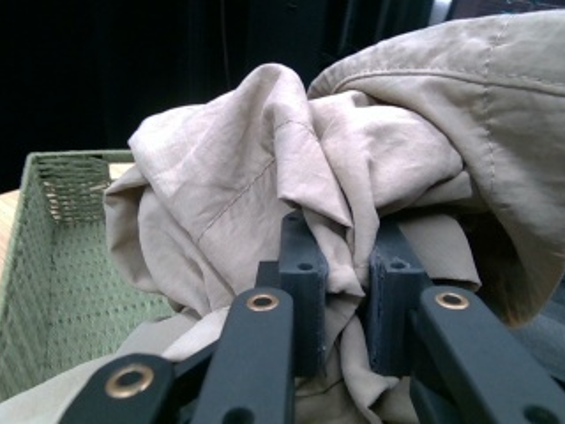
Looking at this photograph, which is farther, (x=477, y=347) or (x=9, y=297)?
(x=9, y=297)

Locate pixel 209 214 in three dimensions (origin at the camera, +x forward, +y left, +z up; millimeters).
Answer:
(126, 24, -1)

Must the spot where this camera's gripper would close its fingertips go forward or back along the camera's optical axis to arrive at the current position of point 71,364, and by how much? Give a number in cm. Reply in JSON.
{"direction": "forward", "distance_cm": 28.1}

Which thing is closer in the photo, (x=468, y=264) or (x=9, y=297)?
(x=468, y=264)

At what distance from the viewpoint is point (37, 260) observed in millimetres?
437

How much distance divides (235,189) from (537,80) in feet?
0.294

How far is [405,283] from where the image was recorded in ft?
0.263

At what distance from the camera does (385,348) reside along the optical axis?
84 millimetres

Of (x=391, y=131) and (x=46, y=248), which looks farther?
(x=46, y=248)

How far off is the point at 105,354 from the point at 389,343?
0.403 m

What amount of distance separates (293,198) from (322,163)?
0.014m

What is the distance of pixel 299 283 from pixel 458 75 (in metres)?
0.076

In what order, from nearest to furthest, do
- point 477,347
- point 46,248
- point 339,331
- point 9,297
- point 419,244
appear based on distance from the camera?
point 477,347 < point 339,331 < point 419,244 < point 9,297 < point 46,248

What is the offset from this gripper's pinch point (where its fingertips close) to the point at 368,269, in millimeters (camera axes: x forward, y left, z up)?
(-20, -6, -7)

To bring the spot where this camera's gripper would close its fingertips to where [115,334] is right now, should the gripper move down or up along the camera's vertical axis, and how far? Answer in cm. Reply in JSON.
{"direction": "down", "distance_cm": 12.8}

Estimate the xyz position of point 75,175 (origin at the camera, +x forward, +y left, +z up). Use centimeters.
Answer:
(56.1, 29.5, 5.2)

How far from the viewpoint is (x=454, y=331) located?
0.209ft

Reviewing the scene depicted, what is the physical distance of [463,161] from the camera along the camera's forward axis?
11.2 cm

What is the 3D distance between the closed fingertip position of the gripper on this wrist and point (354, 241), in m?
0.017

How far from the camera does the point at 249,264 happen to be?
11.9 centimetres

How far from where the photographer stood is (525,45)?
9.3cm

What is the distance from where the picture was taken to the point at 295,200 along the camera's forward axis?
9.4cm

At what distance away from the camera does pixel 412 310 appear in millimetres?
81

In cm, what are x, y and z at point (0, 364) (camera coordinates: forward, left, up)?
(28.9, 20.4, -11.1)

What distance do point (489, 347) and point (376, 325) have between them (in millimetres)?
28

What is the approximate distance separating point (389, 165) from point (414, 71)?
0.041 metres

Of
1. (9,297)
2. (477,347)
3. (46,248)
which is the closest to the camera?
(477,347)
